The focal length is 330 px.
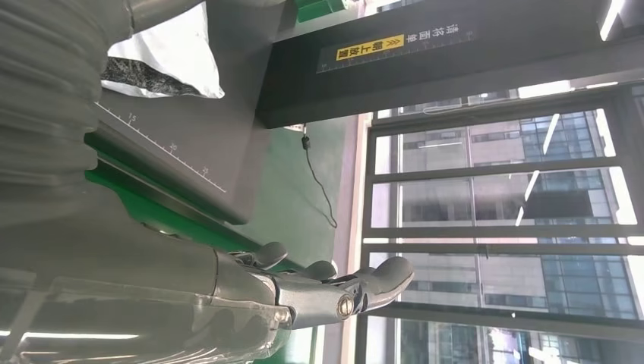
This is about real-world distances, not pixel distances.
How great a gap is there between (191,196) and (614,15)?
47.4cm

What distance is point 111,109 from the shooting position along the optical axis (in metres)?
0.28

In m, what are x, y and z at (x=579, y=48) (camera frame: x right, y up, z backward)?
(0.254, 0.135, -0.318)

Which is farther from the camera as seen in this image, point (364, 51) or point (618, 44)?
point (364, 51)

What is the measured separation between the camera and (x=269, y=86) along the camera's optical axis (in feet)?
1.58

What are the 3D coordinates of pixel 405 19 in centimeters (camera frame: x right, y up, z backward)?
(11.1, 22.1, -42.9)

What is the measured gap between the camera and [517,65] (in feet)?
1.11

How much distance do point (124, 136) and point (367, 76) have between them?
28.2 cm

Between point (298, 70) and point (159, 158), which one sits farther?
point (298, 70)

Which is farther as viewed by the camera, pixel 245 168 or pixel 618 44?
pixel 245 168

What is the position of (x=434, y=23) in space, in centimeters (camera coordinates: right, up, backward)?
(14.1, 20.3, -40.6)

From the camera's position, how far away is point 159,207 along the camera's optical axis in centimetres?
40.9

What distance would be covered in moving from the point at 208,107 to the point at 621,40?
426mm

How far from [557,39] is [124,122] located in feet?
1.41

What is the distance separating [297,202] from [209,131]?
0.29 metres

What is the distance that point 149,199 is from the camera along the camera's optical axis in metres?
0.39

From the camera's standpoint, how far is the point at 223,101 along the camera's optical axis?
41.3 centimetres

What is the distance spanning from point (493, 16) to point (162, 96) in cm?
37.7

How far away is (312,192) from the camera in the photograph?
70.3cm

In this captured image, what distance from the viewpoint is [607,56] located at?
12.33 inches

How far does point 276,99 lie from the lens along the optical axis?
0.47 metres
